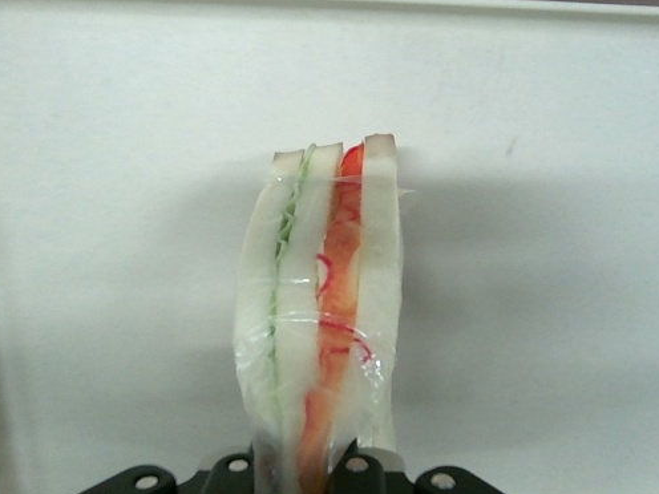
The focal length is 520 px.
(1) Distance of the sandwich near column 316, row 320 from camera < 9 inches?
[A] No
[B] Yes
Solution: B
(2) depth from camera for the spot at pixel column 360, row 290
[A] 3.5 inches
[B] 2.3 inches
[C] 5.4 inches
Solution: C
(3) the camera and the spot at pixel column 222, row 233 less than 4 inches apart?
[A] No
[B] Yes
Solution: A
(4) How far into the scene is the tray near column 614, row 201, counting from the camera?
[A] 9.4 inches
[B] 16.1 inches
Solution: A
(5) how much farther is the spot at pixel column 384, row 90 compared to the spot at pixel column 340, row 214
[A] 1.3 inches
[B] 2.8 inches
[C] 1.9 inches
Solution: B
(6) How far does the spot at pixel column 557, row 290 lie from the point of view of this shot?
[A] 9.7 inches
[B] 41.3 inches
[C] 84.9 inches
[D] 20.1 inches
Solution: A
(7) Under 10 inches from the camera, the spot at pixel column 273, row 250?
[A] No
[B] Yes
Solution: B
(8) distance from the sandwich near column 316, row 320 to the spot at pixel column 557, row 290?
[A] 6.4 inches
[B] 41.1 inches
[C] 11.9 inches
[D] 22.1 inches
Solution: A
